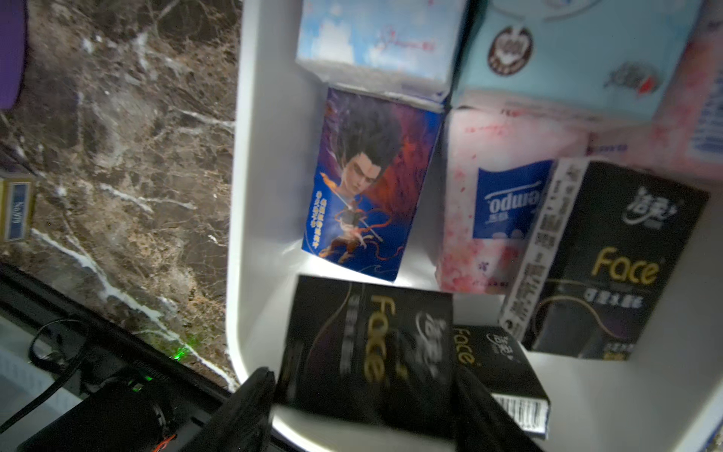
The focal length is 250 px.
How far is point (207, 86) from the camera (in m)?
0.15
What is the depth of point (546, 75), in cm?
6.7
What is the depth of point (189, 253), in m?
0.18
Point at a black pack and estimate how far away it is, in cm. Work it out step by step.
Pixel: (363, 336)
Edges: (285, 337), (452, 368)
Size in pixels = sqrt((452 - 285)**2 + (368 - 337)**2) = 170 px
Physical size ~ 5.3 cm
Distance = focal length * physical size / size in pixels = 250 * 5.3 / 170 = 7.8 cm
